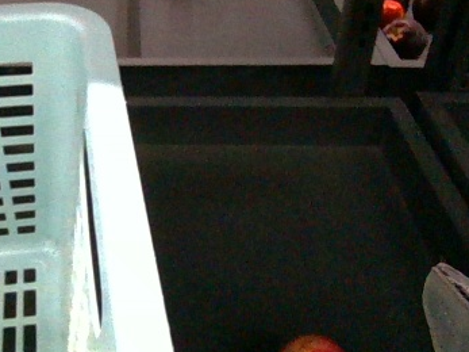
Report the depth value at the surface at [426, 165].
71.0 cm.
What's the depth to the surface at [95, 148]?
21.1 cm.
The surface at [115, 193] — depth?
19.6 cm.
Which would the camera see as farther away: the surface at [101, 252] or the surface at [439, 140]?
The surface at [439, 140].
